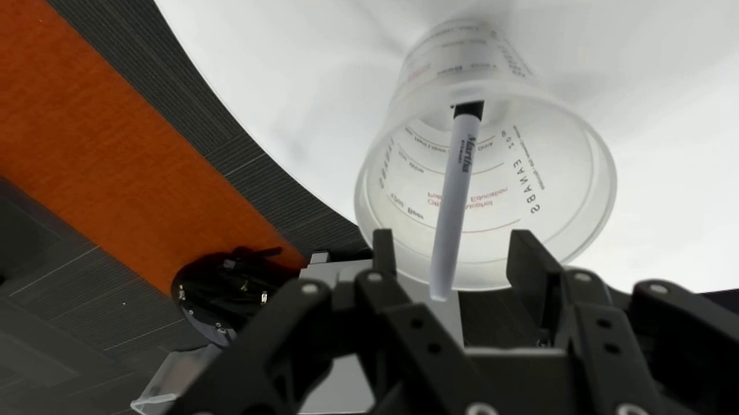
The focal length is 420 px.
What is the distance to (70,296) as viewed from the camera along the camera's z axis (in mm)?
1607

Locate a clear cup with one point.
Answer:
[595, 191]

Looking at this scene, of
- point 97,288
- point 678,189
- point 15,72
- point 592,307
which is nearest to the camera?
point 592,307

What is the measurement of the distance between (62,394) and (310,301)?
2.707m

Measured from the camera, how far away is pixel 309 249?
1.365m

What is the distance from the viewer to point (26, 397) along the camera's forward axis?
2.191 metres

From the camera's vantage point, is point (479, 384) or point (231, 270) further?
point (231, 270)

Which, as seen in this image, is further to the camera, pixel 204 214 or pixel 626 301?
pixel 204 214

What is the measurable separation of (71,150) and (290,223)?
630 mm

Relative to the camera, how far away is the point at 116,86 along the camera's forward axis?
104.8 cm

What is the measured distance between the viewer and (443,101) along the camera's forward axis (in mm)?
141

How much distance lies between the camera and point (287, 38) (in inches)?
9.03

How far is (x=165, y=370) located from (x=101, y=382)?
1.875 feet

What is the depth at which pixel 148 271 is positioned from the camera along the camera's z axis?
1486mm

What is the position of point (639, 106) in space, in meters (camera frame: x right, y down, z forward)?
(0.151, -0.057, 0.240)

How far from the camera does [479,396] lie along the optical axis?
7.3 centimetres

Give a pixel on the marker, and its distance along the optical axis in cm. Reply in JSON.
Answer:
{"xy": [456, 191], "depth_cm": 17.8}

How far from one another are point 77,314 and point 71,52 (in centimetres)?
113.9

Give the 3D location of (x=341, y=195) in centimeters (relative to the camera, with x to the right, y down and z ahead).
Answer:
(-2.2, -0.9, 29.9)
